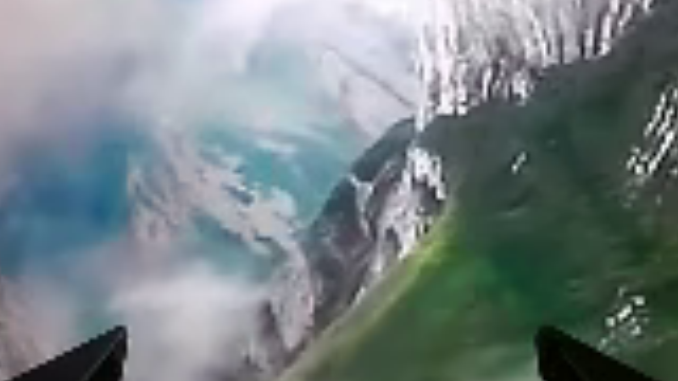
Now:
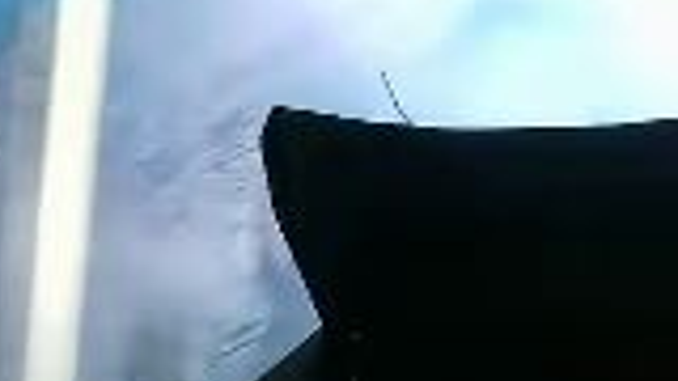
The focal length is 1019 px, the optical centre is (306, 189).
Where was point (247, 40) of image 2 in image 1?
out of view
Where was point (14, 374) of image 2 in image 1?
out of view
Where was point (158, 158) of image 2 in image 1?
out of view
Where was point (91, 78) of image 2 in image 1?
out of view
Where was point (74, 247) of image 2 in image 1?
out of view
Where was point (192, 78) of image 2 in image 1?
out of view
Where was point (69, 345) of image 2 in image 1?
out of view
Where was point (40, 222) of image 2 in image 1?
out of view
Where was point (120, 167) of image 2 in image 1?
out of view
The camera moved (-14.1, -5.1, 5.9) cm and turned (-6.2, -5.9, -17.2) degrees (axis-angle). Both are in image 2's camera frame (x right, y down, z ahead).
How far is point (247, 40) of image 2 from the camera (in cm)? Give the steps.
Same point in image 1: out of view, so can't triangulate
Depth ≈ 38.9 cm
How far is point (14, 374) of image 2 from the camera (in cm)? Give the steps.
Same point in image 1: out of view, so can't triangulate
Depth ≈ 44.5 cm
